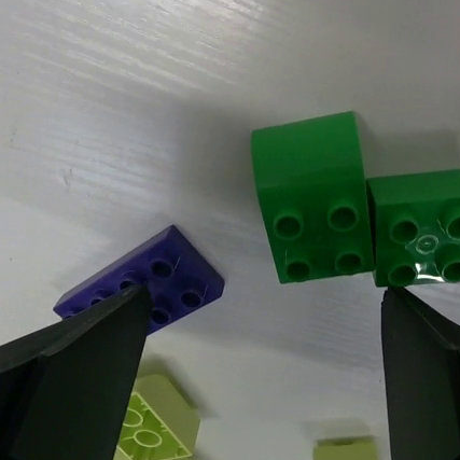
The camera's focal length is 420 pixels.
Looking at the image, how far left or right of the fingertips is the purple brick located at (173, 281)? Report lengths in millimetres. Roughly is fine.
left: 28
how far do I still have to push forward to be even with the purple brick located at (173, 281)
Report lengths in millimetres. Roughly is fine. Leave out the unit.
8
